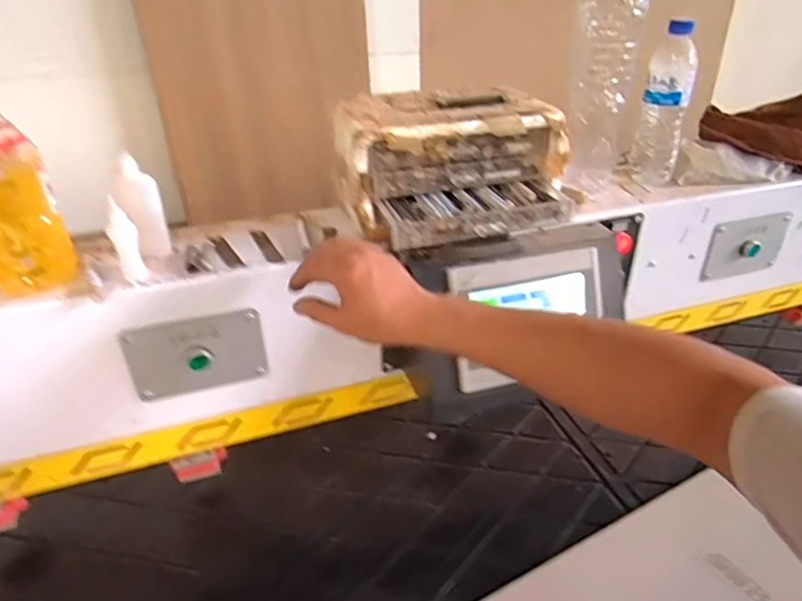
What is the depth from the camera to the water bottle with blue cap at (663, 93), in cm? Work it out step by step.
Edge pixels: (684, 18), (646, 189)
Real size across the line of sight ~ 25.0 cm
Apparent size = sqrt((684 - 646)**2 + (189 - 18)**2) = 175 px
Focal length ~ 580 px
Distance from the camera = focal length * real size / apparent size = 580 * 25.0 / 175 = 82.9 cm
